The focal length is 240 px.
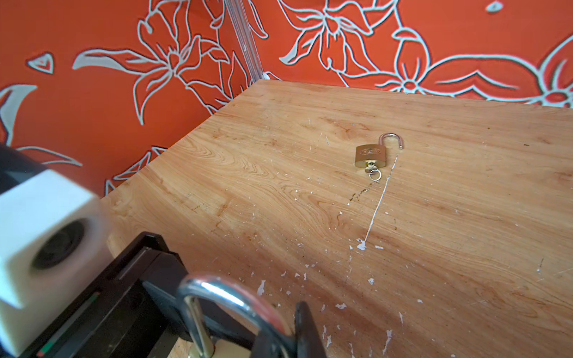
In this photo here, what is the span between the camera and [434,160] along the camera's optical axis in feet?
1.221

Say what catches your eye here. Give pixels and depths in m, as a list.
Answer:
- table (470, 249): 0.270 m
- walls (103, 30): 0.526 m

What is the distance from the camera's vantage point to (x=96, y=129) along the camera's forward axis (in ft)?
1.851

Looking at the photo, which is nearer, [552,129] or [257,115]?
[552,129]

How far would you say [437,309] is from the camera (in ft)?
0.791

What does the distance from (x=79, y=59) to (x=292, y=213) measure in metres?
0.554

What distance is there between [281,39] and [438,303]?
69.5 centimetres

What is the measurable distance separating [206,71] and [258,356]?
0.778m

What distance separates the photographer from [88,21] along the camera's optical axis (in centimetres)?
50.5

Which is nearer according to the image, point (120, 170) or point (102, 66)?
point (102, 66)

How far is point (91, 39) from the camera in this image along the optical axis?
515 millimetres

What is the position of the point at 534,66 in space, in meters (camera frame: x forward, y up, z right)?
(0.388, 0.173, 0.407)

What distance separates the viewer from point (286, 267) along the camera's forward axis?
0.318 meters

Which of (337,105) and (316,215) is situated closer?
(316,215)

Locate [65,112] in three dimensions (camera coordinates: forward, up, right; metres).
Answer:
(0.515, 0.135, -0.480)

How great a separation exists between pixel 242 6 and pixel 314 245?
0.710 meters

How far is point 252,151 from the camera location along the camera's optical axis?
52.7cm

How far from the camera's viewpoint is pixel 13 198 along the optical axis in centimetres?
7.5
